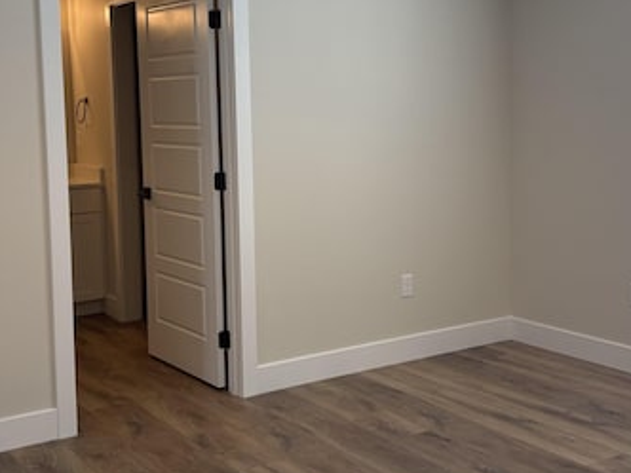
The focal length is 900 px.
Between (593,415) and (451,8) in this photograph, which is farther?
(451,8)

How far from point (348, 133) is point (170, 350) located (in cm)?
158

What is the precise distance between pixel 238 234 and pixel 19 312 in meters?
1.11

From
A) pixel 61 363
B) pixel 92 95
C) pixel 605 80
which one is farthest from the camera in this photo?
pixel 92 95

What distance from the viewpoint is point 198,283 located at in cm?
473

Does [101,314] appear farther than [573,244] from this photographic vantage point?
Yes

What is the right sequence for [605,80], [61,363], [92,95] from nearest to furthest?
[61,363]
[605,80]
[92,95]

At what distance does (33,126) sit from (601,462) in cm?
275

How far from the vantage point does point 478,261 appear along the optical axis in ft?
17.8

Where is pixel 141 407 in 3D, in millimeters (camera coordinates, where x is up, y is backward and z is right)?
(-829, -4440, -849)

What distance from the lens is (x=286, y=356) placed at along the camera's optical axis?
4.70 metres

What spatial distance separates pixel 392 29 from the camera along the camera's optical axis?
488 cm

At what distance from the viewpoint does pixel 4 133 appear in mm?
3783

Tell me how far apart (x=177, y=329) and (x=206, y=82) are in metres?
1.41

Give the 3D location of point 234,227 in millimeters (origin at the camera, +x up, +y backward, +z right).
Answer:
(50, -4481, -404)

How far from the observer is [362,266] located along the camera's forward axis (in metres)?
4.92

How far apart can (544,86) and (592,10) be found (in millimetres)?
535

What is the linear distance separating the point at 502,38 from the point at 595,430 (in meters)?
2.41

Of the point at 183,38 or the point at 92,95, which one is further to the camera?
the point at 92,95

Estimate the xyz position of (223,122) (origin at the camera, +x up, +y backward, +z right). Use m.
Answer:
(0.57, -4.44, -0.46)

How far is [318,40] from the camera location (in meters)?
4.60

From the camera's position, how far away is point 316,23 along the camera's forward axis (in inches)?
180

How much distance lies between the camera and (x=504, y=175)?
5457 mm
